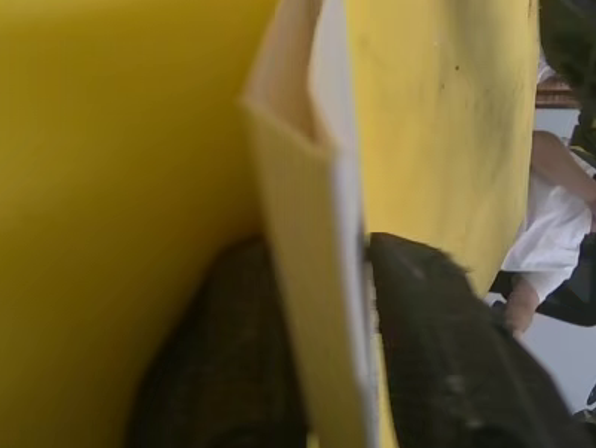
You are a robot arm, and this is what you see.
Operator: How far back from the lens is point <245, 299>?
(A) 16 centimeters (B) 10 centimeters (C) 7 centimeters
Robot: C
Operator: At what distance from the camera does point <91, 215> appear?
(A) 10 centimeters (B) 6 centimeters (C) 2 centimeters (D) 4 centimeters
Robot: B
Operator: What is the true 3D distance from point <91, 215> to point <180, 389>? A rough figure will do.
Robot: 2 centimeters
